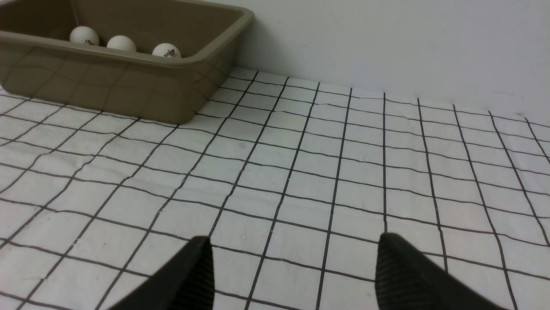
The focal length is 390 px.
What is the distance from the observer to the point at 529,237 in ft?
1.150

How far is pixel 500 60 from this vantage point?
517 millimetres

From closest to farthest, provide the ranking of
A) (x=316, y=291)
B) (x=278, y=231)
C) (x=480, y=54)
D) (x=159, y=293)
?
(x=159, y=293) → (x=316, y=291) → (x=278, y=231) → (x=480, y=54)

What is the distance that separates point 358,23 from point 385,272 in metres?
0.483

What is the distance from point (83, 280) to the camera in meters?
0.278

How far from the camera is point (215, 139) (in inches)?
17.36

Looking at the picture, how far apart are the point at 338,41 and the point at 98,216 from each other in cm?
38.9

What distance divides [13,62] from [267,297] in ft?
1.302

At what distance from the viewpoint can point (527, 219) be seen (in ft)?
1.213

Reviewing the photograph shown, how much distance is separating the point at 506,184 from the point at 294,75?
0.324 metres

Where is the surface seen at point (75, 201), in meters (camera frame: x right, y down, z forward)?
(-0.181, 0.035, 0.341)

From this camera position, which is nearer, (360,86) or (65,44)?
(65,44)

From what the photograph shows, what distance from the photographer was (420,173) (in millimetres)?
418

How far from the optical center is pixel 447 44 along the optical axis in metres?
0.522

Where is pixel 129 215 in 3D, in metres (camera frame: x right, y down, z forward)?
(-0.131, 0.046, 0.333)

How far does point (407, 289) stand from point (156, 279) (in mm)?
59

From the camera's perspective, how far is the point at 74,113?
46.1 cm

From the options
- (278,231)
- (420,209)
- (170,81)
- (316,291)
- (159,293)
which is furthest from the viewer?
(170,81)

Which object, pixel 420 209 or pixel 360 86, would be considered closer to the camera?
pixel 420 209

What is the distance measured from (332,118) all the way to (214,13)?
22.7cm

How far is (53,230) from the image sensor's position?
1.028 feet

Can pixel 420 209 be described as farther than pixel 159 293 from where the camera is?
Yes

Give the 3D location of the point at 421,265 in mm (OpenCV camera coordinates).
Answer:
(33, 25, 94)
